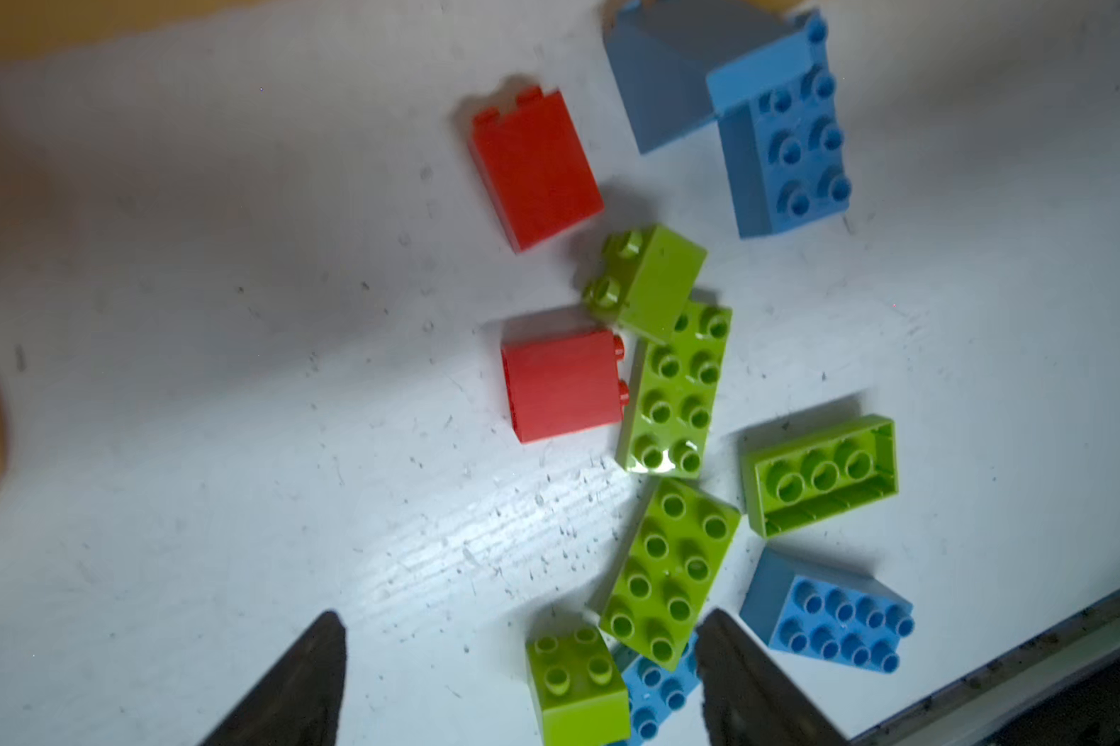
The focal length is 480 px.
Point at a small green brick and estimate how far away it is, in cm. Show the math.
Location: (577, 689)
Opposite edges: (534, 699), (623, 681)
Size in pixels = √((623 − 534)² + (699 − 681)²) = 91 px
Physical size ≈ 3.3 cm
Distance = focal length × physical size / size in pixels = 480 × 3.3 / 91 = 17.4 cm
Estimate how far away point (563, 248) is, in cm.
17.4
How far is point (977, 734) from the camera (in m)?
0.25
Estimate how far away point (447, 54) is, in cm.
15.8
